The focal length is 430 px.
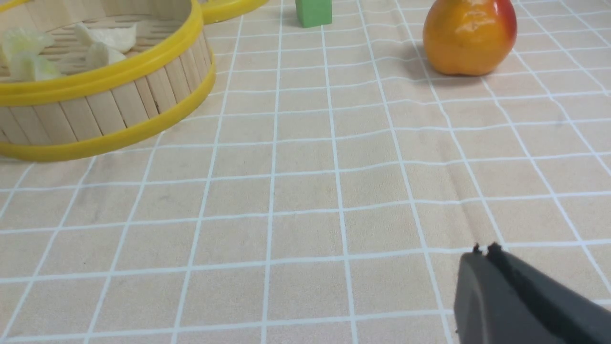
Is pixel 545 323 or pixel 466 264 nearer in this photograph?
pixel 545 323

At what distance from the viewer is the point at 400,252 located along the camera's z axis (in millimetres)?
265

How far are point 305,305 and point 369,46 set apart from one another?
317mm

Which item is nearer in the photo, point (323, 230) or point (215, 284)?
point (215, 284)

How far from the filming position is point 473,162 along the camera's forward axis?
1.052ft

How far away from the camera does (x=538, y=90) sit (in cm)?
38.6

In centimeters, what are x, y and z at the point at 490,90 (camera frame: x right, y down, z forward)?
(15.8, -8.0, 39.0)

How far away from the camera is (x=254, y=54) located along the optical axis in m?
0.468

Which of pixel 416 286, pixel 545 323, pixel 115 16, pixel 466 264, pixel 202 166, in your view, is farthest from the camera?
pixel 115 16

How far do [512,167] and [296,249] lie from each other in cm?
16.9

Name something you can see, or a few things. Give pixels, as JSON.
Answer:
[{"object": "steamer", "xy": [100, 69]}]

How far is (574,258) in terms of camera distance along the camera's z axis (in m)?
0.255

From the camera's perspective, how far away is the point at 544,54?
43.3cm

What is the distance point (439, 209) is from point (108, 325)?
8.39 inches

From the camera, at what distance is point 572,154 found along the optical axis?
322 mm

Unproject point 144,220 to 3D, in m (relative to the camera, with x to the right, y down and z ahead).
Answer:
(-0.117, 0.028, 0.298)

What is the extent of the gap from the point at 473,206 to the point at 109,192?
260 millimetres

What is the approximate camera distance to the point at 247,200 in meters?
0.307
